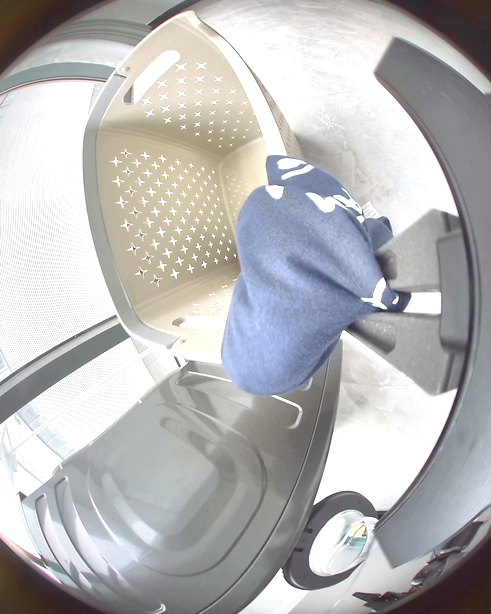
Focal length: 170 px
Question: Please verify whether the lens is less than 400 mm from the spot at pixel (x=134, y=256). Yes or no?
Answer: Yes.

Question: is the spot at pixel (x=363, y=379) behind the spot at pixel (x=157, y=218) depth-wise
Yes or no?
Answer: Yes.

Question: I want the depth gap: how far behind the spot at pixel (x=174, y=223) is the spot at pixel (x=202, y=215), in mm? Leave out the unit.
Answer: 59

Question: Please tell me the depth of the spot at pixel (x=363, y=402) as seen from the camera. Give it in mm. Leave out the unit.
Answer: 451

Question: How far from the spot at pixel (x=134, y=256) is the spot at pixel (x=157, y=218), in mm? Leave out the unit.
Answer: 86

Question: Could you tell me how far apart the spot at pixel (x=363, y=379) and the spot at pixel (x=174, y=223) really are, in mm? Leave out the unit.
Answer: 656

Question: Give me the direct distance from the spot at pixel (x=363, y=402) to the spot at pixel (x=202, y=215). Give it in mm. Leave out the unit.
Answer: 755

